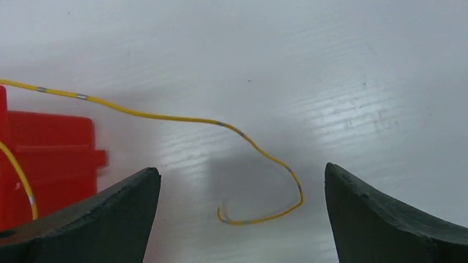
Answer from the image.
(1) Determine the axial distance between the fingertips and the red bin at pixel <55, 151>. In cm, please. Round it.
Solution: 2 cm
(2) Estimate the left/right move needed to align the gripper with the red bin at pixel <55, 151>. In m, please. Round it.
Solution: Left 0.10 m
